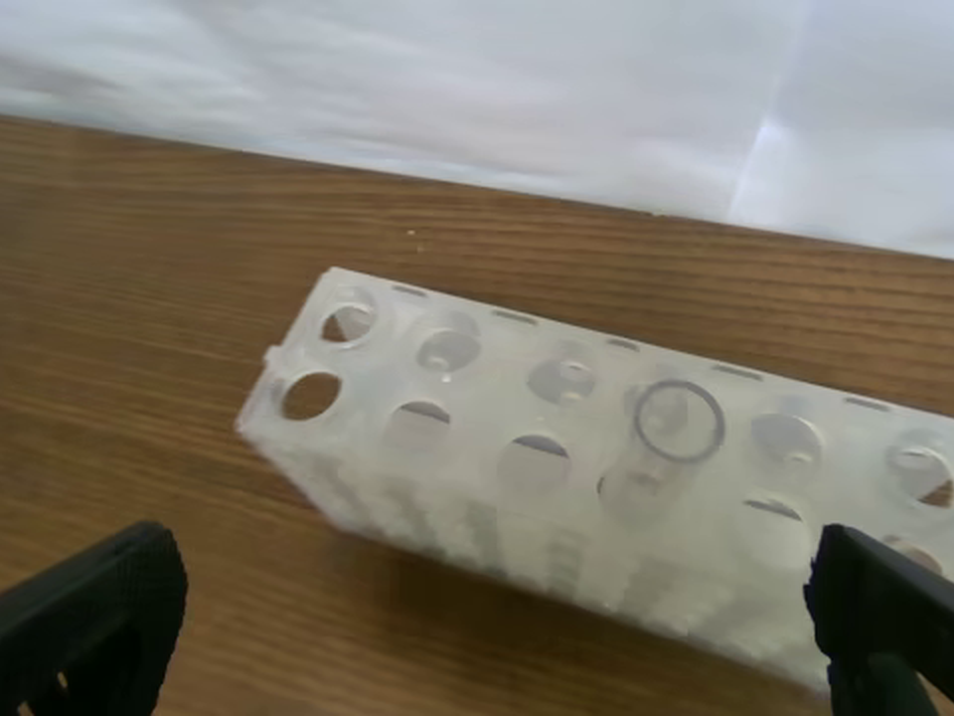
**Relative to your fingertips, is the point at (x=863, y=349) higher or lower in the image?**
higher

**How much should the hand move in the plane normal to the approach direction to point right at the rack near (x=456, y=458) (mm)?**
11mm to the left and 25mm down

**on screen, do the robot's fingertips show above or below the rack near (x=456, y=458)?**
below

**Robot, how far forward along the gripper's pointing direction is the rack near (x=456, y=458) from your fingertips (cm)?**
6.0cm

